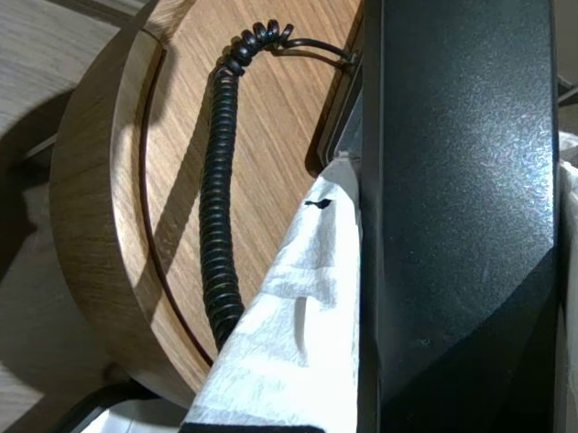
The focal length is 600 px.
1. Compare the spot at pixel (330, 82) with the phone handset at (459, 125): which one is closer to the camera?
phone handset at (459, 125)
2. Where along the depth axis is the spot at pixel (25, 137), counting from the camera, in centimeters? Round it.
87
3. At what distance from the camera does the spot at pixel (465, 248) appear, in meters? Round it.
0.10
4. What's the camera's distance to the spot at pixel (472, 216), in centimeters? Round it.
10
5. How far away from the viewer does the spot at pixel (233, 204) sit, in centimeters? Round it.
39
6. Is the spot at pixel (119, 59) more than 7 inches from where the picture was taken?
yes
